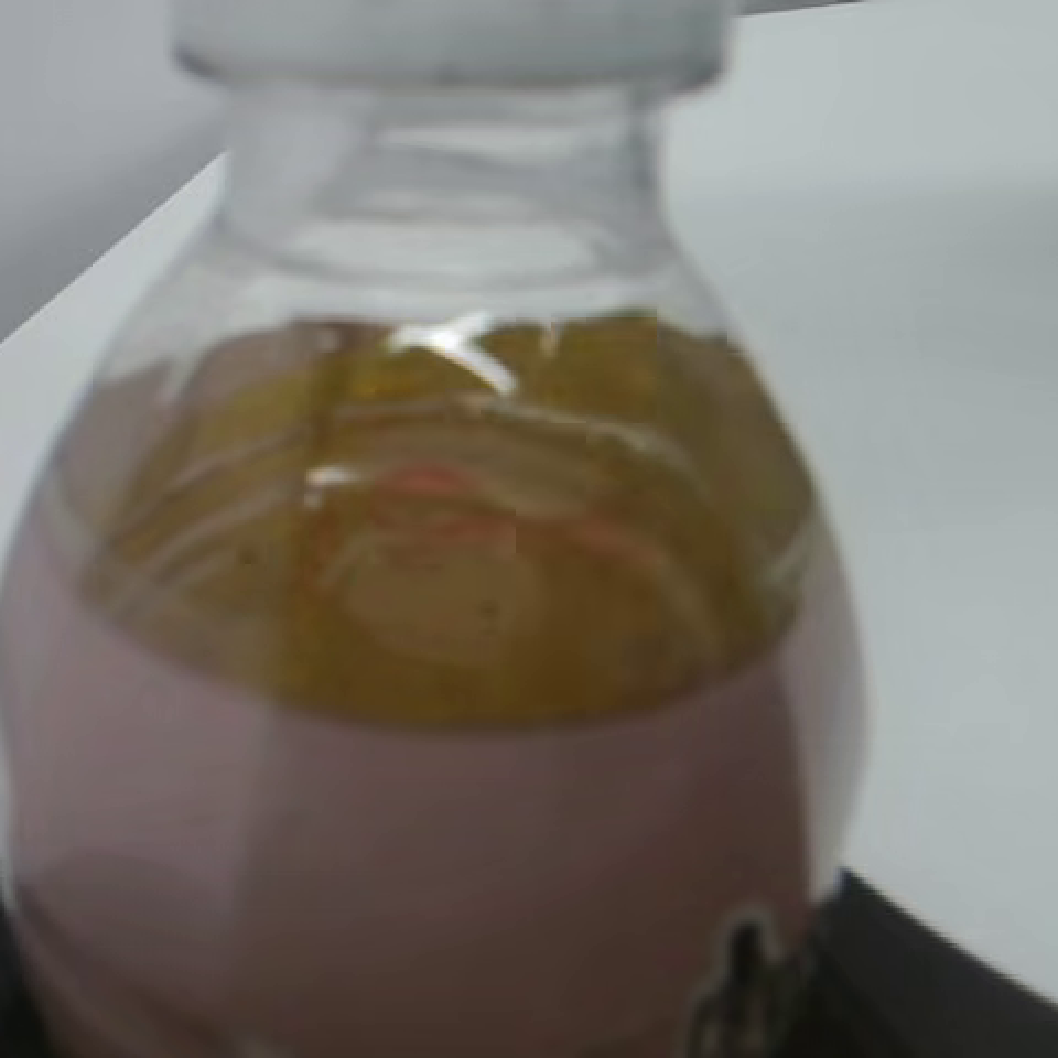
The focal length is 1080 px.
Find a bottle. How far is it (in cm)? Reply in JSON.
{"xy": [411, 472], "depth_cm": 36.4}
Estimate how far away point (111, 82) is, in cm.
62.6
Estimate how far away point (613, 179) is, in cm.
48.3
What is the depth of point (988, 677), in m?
0.247
